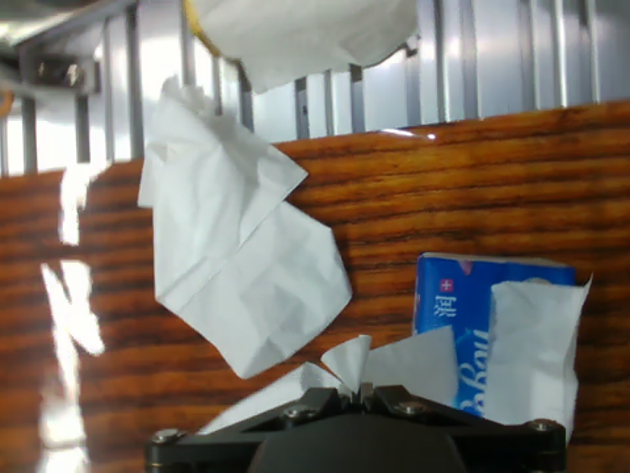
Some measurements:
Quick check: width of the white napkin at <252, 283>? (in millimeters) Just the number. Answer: 173
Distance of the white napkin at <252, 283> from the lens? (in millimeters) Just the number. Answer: 404
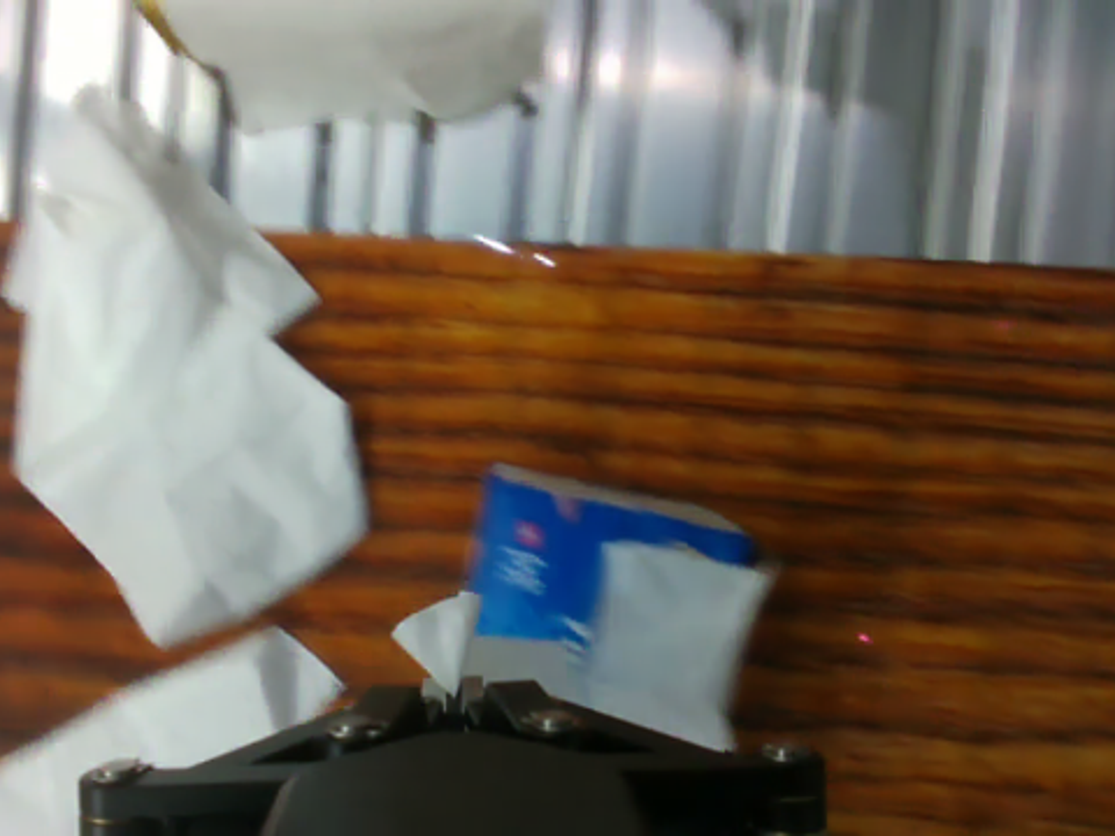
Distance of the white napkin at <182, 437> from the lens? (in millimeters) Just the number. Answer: 406
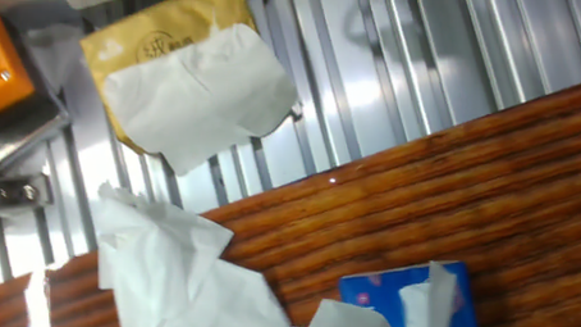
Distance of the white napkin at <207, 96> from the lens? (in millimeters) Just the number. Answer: 438
